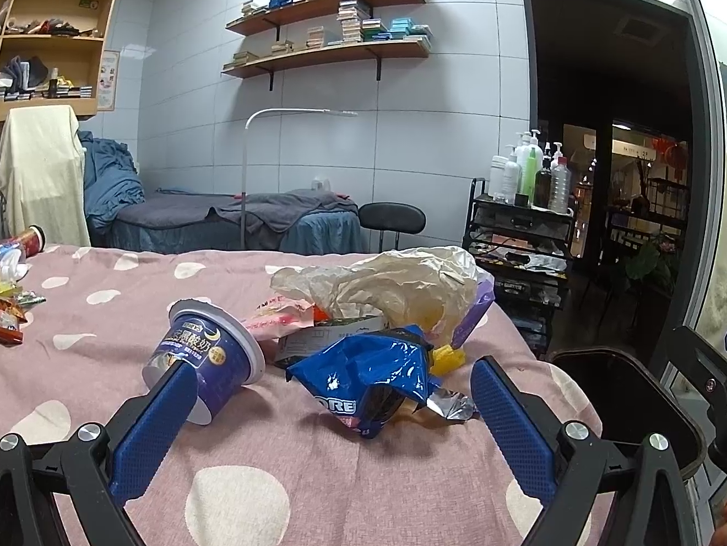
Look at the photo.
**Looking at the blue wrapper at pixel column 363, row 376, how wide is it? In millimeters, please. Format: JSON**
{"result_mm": 81}

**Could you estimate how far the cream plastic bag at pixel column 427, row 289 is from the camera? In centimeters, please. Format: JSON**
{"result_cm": 25.0}

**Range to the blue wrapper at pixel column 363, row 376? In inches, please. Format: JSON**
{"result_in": 8.1}

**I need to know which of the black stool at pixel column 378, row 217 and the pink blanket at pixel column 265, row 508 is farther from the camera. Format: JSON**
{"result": "black stool"}

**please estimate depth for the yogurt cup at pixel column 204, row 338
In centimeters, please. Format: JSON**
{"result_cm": 22.5}

